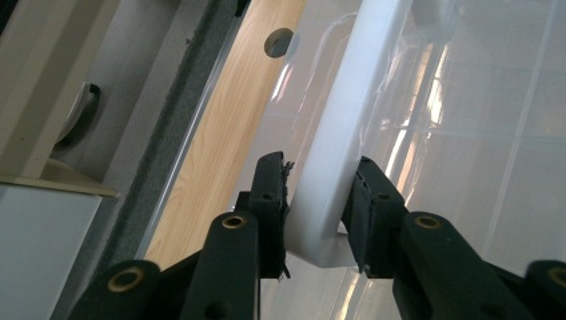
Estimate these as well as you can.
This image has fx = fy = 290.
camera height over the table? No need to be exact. about 30 cm
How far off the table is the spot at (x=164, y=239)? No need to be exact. about 0 cm
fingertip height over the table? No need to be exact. about 20 cm
